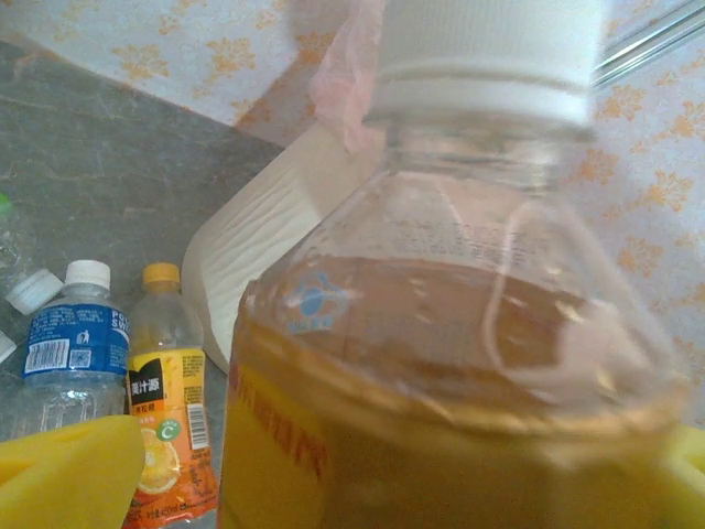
1. Which way must you shift to be aligned with the orange juice bottle located at <177, 489>: left or right?
left
2. In this picture, how far from the camera is the orange juice bottle located at <177, 489>? No need to be exact.
30 cm
